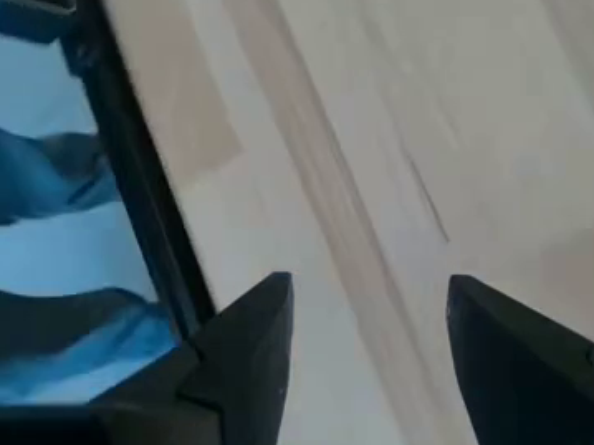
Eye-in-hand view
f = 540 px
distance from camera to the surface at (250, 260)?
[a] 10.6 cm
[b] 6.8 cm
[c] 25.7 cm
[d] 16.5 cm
c
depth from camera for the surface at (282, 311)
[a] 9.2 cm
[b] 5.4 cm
a
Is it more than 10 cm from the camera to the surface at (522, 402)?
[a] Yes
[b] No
b
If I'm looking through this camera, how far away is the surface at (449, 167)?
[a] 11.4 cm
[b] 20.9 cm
b
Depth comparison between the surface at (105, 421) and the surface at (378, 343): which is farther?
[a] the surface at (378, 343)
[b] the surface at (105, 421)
a
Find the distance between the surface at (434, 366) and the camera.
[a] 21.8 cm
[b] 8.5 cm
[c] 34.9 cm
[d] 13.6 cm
a
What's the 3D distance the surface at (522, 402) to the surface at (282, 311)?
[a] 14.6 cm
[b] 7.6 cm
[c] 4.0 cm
c
